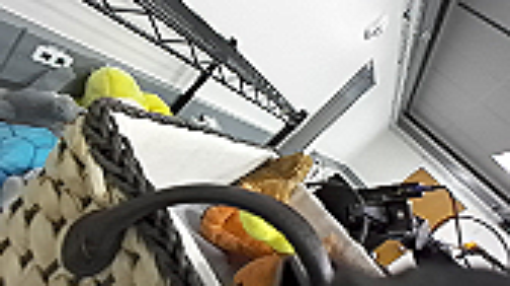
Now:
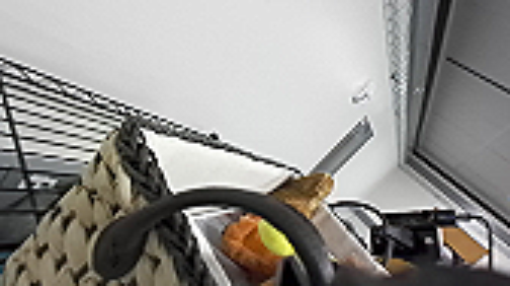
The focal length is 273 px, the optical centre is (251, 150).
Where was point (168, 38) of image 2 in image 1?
out of view
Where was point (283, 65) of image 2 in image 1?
out of view
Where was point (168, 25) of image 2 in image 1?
out of view
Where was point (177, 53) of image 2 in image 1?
out of view
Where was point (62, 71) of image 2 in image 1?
out of view
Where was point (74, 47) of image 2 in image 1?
out of view
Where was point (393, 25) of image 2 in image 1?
out of view
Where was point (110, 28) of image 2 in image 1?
out of view
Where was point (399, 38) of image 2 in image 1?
out of view
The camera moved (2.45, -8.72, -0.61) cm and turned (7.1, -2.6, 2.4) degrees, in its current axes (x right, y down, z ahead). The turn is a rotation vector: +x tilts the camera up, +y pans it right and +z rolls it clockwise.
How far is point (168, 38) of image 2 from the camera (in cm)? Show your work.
Match in image 1: out of view, so can't triangulate
Depth ≈ 55.2 cm
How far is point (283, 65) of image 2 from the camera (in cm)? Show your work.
Match in image 1: out of view, so can't triangulate
Depth ≈ 83.0 cm
